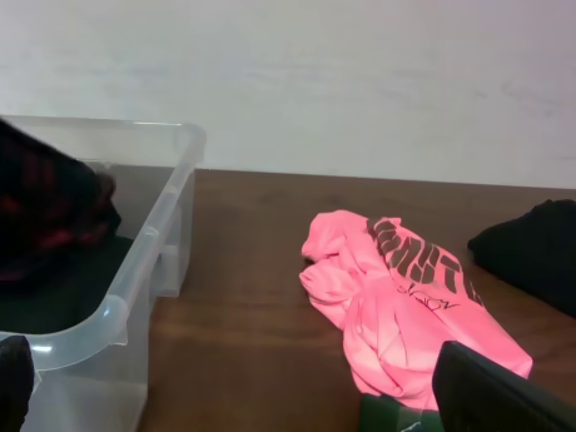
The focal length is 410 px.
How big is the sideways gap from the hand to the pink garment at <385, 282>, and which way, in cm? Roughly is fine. right 12cm
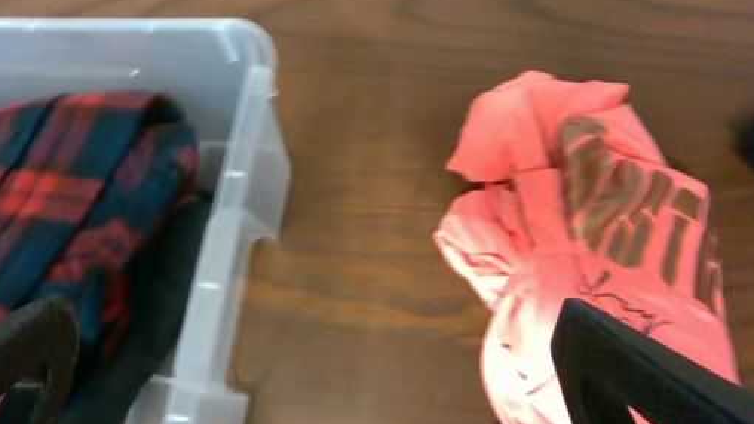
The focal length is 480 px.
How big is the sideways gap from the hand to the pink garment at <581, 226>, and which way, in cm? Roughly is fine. right 15cm
